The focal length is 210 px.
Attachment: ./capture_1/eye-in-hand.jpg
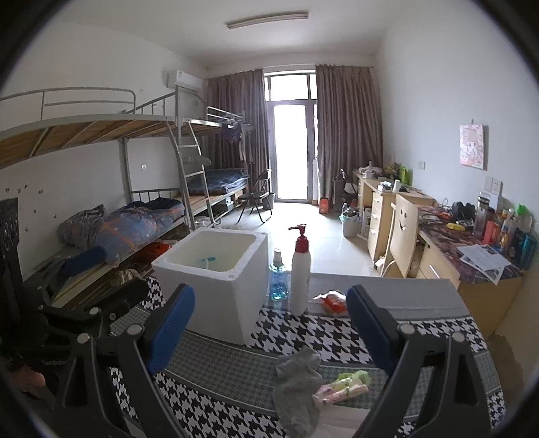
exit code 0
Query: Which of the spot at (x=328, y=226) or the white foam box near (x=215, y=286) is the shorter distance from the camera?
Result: the white foam box near (x=215, y=286)
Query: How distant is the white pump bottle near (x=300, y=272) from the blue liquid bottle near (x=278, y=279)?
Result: around 8.5 cm
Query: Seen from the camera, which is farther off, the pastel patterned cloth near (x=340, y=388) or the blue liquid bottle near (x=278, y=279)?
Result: the blue liquid bottle
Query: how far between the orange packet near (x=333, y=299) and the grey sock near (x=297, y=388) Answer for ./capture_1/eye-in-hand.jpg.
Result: around 21.2 cm
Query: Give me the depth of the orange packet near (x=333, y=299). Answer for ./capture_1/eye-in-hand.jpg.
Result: around 40.8 cm
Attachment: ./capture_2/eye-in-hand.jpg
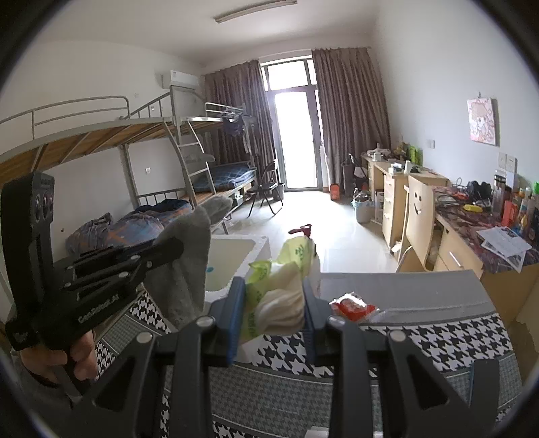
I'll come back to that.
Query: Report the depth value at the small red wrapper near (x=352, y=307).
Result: around 34.3 cm
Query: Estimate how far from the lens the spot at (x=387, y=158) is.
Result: around 219.4 cm
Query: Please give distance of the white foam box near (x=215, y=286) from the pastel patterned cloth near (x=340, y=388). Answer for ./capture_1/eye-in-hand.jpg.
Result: around 23.3 cm
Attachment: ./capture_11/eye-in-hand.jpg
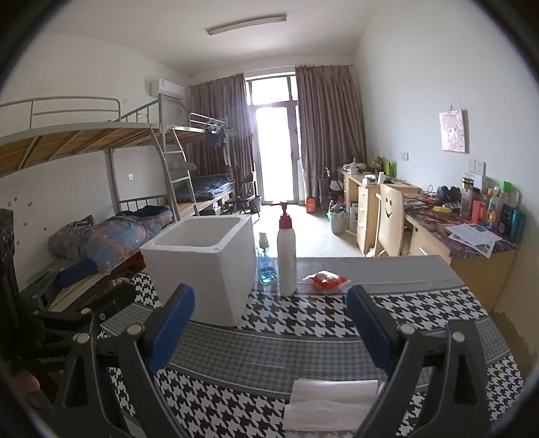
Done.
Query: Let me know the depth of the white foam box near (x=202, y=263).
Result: around 28.4 cm
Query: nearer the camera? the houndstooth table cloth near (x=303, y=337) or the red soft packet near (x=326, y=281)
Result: the houndstooth table cloth
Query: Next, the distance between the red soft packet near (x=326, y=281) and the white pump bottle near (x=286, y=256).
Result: around 10.9 cm
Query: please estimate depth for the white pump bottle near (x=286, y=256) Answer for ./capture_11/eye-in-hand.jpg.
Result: around 38.0 cm
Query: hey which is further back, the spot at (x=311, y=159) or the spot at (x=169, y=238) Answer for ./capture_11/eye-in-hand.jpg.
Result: the spot at (x=311, y=159)
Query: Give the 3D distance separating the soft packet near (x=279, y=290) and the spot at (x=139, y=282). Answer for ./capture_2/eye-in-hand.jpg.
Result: around 10.1 cm
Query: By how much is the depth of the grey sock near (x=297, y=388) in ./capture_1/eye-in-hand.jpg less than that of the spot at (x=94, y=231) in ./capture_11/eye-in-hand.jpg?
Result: 82.2 cm
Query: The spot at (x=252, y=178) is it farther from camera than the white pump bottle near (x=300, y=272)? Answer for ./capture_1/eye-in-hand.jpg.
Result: yes
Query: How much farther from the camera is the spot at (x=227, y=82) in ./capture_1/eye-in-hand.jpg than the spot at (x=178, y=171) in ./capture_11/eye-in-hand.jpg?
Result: 115.8 cm
